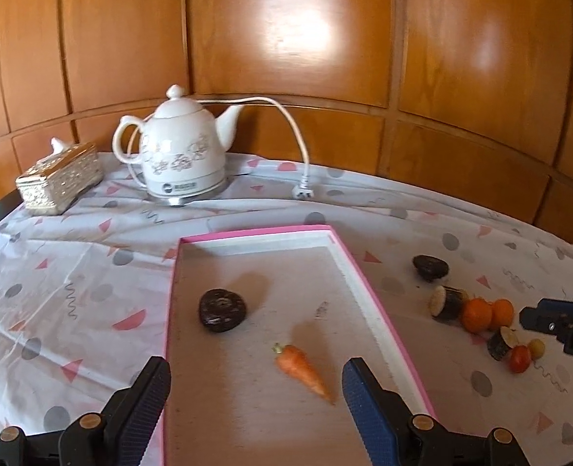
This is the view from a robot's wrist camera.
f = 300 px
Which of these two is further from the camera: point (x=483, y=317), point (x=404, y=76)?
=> point (x=404, y=76)
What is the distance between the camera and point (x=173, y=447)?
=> 0.158 m
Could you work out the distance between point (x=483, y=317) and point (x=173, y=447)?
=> 0.324 m
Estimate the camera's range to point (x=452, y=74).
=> 0.424 m
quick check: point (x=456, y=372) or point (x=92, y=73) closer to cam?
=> point (x=456, y=372)
